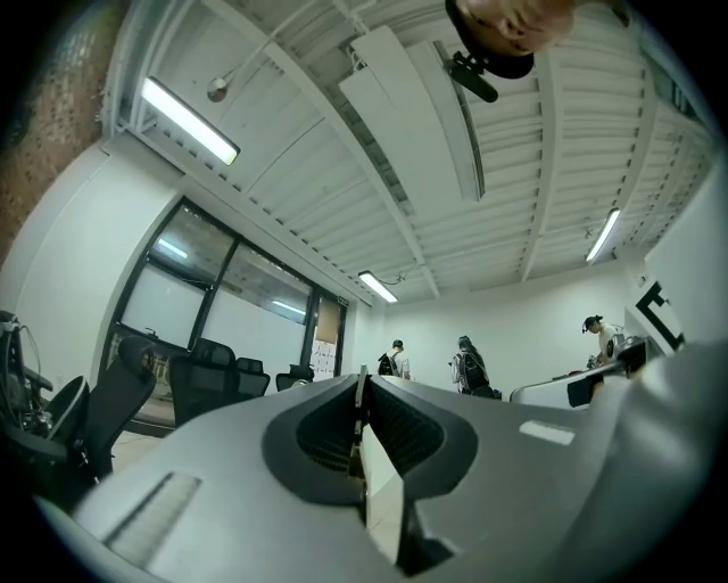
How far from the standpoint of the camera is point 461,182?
4.177 ft

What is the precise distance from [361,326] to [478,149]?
11.451ft

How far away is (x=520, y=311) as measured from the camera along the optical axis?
8.786ft

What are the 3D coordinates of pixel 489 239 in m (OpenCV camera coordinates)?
(1.894, -0.759, 2.183)

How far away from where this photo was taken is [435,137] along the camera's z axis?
960 millimetres

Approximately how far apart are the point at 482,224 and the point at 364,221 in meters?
1.623

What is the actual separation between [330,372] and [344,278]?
73.96 inches

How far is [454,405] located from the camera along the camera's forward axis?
0.234 ft

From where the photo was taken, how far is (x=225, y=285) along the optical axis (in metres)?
1.847

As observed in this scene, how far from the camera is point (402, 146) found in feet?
3.460

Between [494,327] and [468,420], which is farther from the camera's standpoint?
[494,327]

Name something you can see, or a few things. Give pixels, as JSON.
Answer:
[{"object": "thin strip", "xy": [361, 402]}]

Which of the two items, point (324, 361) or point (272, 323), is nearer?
point (272, 323)

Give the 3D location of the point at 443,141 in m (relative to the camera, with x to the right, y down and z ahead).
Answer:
(0.598, -1.118, 0.981)

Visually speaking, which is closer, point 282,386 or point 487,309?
point 282,386

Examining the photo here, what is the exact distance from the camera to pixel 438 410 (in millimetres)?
70

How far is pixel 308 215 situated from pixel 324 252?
78.7 cm

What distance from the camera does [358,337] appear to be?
3.575 meters
